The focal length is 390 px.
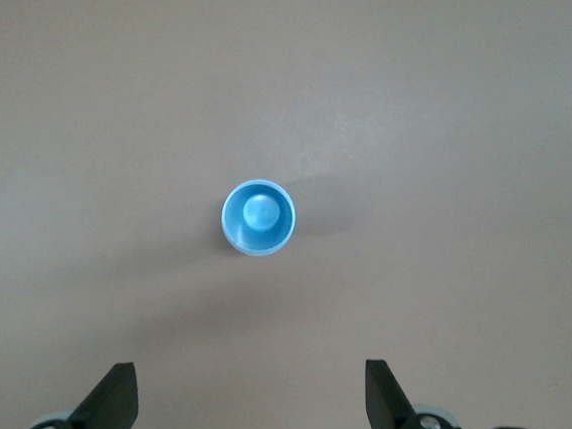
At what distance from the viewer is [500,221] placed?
1.725 ft

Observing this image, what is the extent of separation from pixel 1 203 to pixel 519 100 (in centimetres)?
69.9

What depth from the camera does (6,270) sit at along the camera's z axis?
0.516m

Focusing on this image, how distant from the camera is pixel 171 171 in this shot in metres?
0.513

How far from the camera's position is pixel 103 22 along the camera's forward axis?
0.498 meters

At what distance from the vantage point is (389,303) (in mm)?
531

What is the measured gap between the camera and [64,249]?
1.694 ft

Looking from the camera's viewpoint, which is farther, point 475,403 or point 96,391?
point 475,403

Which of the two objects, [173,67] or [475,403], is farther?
[475,403]

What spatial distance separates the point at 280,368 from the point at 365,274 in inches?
6.89

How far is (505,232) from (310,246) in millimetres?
264

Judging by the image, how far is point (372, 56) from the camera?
50.8 cm

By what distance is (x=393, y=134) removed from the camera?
51.6 centimetres

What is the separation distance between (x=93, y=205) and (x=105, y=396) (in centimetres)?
44.6

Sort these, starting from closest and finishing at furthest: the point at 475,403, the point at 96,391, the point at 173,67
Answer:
the point at 96,391, the point at 173,67, the point at 475,403

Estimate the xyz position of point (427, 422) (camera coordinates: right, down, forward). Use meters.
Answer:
(0.038, 0.056, 0.102)

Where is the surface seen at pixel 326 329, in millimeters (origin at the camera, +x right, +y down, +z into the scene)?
(55, 158, 531)

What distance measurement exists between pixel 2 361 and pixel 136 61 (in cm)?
45.2

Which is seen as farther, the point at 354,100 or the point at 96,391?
the point at 354,100

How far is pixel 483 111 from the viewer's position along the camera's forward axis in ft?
1.691

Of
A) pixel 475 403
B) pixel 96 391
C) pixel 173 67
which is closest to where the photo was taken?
pixel 96 391

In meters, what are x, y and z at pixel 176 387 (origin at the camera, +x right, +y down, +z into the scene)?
(-0.154, 0.243, 0.532)

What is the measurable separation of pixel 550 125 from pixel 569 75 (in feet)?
0.214
